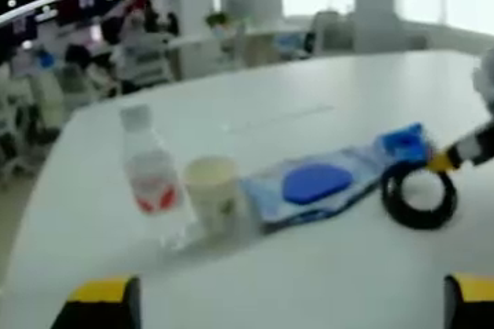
Which appears later when sweeping across the photo from right to left, the cup or the blue disc?

The cup

A pointer held at the cup should indicate the blue disc. Which way in the image does it aim horizontally, left or right?

Right

